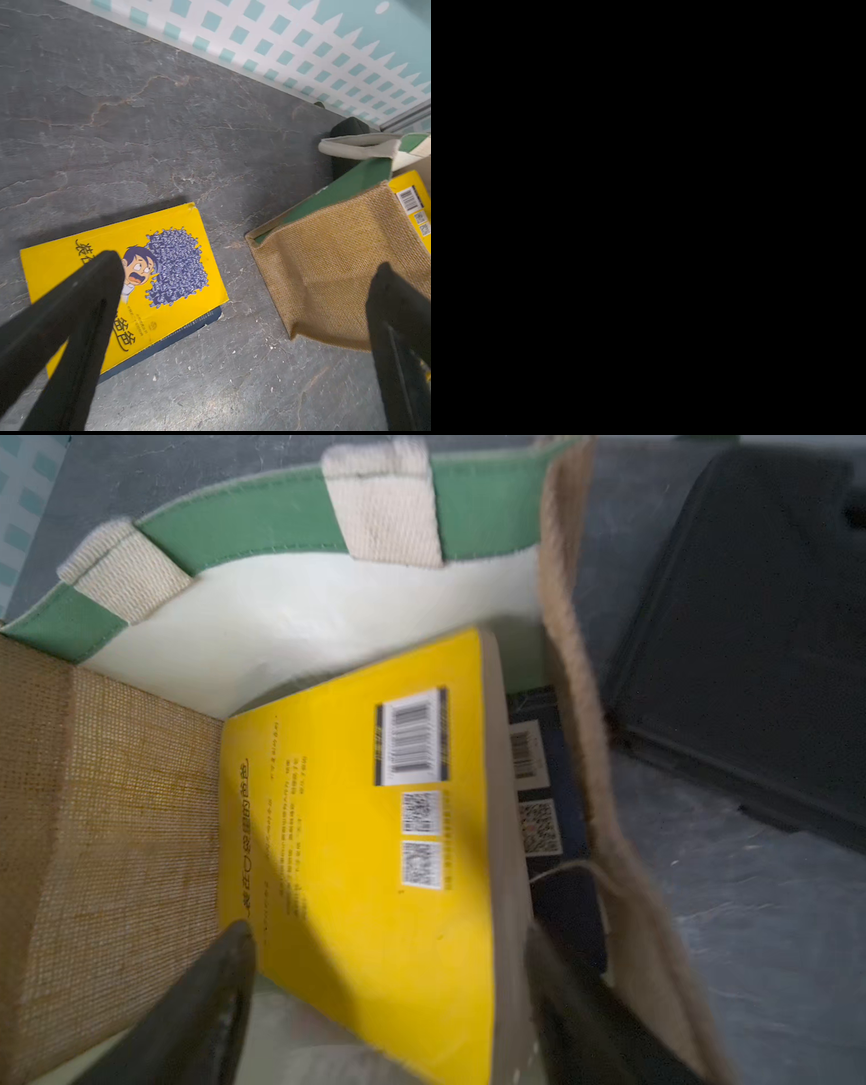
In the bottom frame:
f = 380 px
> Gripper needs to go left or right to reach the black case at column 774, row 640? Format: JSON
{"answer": "right"}
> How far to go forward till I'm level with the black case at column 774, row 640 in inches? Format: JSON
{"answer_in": 6.1}
